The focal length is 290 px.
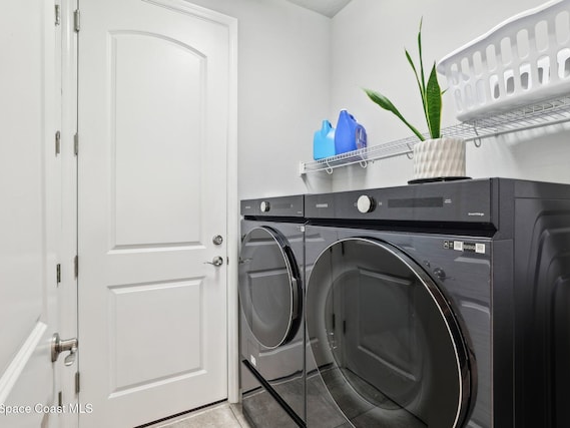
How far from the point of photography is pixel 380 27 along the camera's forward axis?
1.87 m

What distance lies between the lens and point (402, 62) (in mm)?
1720

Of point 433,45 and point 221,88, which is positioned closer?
point 433,45

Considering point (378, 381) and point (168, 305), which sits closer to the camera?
point (378, 381)

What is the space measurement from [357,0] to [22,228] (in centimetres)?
237

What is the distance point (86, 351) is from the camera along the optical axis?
1.49 metres

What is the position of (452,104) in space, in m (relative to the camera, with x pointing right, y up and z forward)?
(0.81, 0.53, 1.44)

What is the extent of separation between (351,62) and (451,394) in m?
2.09

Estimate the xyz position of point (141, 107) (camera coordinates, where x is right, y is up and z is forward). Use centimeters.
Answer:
(-82, 61, 163)

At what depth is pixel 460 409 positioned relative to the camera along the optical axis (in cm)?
63

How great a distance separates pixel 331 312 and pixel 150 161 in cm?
131

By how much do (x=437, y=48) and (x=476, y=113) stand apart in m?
0.64

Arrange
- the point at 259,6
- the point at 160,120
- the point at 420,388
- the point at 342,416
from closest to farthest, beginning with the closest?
the point at 420,388, the point at 342,416, the point at 160,120, the point at 259,6

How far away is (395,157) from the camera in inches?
70.5

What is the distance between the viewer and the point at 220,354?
1855 mm

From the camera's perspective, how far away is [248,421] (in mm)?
1667

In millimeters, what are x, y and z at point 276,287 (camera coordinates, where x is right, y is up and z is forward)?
(-39, -336, 1335)

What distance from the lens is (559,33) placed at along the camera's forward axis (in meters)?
0.89

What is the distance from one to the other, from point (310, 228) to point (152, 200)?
3.38ft

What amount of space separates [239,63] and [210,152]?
25.8 inches

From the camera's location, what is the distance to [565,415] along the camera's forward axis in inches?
29.6

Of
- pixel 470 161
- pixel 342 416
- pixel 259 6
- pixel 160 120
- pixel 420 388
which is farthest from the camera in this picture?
pixel 259 6

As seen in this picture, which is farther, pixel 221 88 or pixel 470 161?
pixel 221 88
